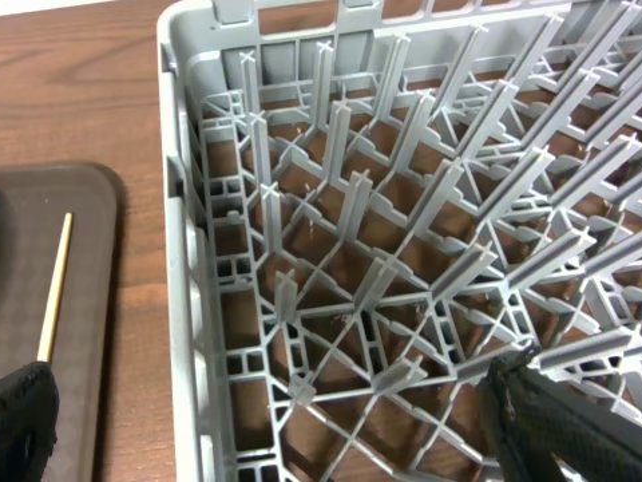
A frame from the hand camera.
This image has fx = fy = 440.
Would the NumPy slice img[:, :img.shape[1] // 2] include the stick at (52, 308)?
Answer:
yes
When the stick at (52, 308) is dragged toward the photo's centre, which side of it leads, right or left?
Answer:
right
